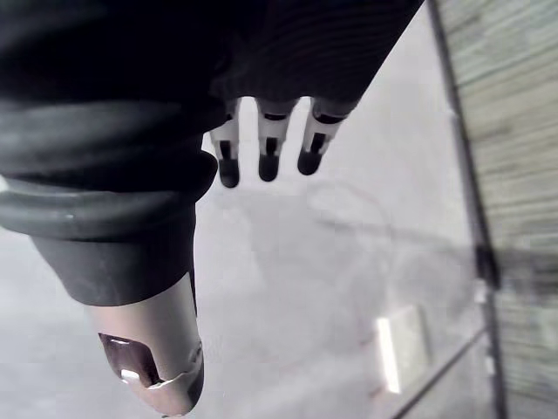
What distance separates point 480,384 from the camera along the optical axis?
1.546ft

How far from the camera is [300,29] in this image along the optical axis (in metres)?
0.048

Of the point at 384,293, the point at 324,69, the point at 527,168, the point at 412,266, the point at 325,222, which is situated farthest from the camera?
the point at 527,168

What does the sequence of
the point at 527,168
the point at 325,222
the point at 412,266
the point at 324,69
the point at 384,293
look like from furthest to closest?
1. the point at 527,168
2. the point at 412,266
3. the point at 384,293
4. the point at 325,222
5. the point at 324,69

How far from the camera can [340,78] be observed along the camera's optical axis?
0.216 feet

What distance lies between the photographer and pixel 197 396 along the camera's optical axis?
91 mm

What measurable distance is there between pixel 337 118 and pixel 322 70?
42 mm

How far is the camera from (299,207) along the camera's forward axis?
0.804ft

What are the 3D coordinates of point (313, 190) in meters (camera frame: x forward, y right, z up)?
(0.260, 0.041, 0.029)

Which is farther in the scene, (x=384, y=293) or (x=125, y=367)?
(x=384, y=293)

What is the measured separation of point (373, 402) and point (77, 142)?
35.6 centimetres

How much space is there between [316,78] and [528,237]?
58.8 centimetres

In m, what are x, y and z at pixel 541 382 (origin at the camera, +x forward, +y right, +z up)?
(0.451, 0.483, -0.292)

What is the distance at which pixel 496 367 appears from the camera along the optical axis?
0.500 m

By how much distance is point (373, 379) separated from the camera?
291 millimetres

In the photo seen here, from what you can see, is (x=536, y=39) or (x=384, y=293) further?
(x=536, y=39)

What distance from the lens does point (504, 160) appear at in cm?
46.6

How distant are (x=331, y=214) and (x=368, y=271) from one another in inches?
3.44

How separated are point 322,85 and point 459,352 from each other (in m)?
0.534

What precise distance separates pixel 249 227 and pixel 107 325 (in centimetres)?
14.9

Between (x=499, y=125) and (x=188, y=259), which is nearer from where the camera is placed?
(x=188, y=259)

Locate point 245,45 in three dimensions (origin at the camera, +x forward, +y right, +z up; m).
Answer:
(0.048, -0.005, 0.032)

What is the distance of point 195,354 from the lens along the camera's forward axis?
83 millimetres
